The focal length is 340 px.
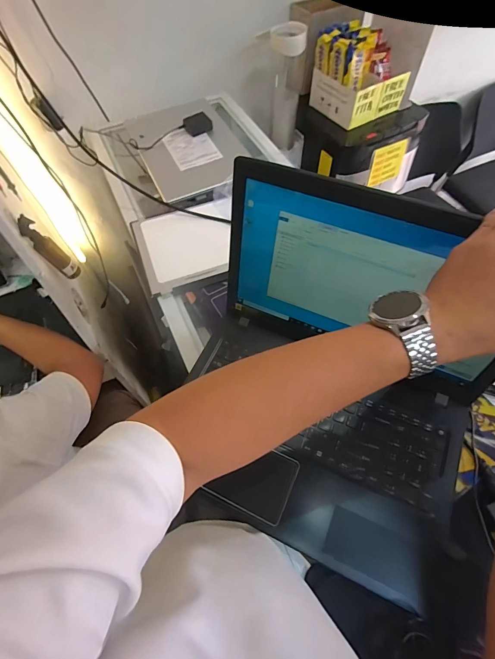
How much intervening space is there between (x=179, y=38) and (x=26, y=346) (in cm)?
94.9

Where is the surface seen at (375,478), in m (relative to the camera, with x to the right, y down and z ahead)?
(0.162, 0.190, 0.426)

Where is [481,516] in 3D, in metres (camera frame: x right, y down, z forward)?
(0.281, 0.225, 0.404)

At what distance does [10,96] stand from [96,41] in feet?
1.080

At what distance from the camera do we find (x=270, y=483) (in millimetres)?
427

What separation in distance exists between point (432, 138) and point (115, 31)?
1.389 m

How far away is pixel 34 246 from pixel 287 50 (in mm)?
758

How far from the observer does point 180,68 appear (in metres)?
1.005

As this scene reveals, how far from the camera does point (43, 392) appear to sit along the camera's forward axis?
2.153 feet

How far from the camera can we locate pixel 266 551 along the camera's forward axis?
1.199 feet

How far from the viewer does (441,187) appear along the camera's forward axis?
5.588ft

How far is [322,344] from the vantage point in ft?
0.927

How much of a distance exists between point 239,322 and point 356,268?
8.14 inches

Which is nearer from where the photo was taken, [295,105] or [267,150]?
[267,150]

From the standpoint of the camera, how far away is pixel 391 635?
1.154ft

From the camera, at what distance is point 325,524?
0.406 metres

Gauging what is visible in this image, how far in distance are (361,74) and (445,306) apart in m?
0.878

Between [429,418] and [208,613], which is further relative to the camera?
[429,418]

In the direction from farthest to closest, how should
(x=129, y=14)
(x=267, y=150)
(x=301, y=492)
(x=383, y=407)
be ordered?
1. (x=129, y=14)
2. (x=267, y=150)
3. (x=383, y=407)
4. (x=301, y=492)

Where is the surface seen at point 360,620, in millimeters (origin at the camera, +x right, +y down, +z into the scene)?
(123, 318, 367)

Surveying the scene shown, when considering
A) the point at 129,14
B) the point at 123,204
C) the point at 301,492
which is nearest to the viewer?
the point at 301,492

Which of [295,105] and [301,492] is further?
[295,105]

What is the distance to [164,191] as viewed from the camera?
72.0cm
